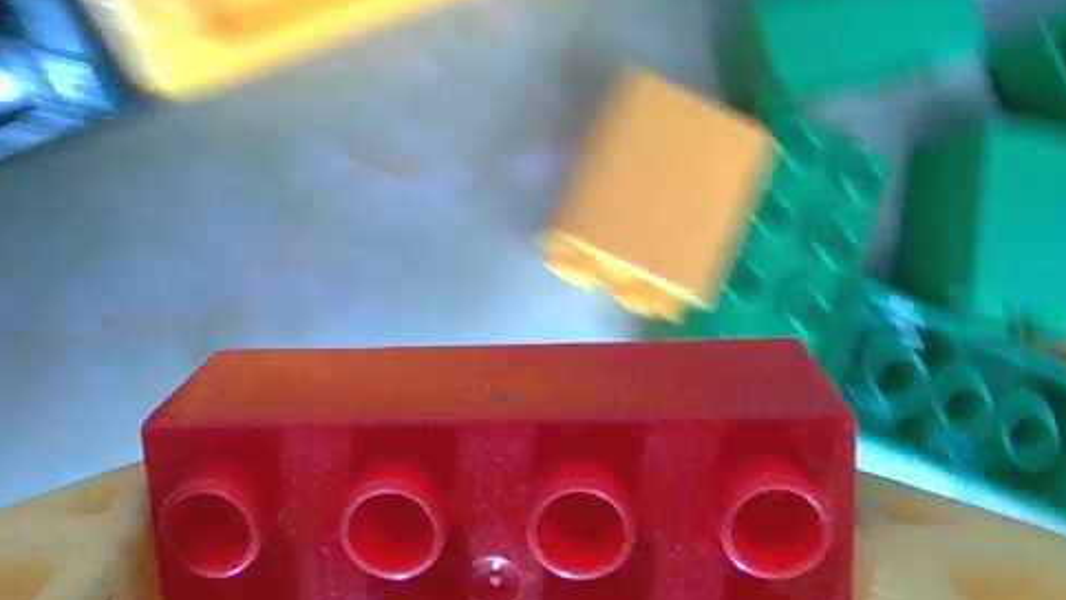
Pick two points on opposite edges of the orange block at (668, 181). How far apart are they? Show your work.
Real size: about 4.6 cm
Opposite edges: (615, 298), (706, 100)
Size in the image = sqrt((706 - 615)^2 + (298 - 100)^2) = 218 px
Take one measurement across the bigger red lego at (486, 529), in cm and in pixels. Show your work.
Real size: about 5.8 cm
Opposite edges: (155, 529), (850, 529)
Size in the image = 850 - 155 = 695 px
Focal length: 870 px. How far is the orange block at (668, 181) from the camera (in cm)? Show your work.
Depth = focal length * real size / size in the image = 870 * 4.6 / 218 = 18.4 cm
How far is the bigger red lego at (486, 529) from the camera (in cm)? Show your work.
Depth = focal length * real size / size in the image = 870 * 5.8 / 695 = 7.3 cm
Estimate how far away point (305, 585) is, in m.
0.07
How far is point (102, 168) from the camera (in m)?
0.19
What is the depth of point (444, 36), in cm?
20.6
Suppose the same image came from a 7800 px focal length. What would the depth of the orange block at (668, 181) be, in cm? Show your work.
Depth = focal length * real size / size in the image = 7800 * 4.6 / 218 = 164.6 cm
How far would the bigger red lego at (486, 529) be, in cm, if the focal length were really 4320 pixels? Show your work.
Depth = focal length * real size / size in the image = 4320 * 5.8 / 695 = 36.1 cm
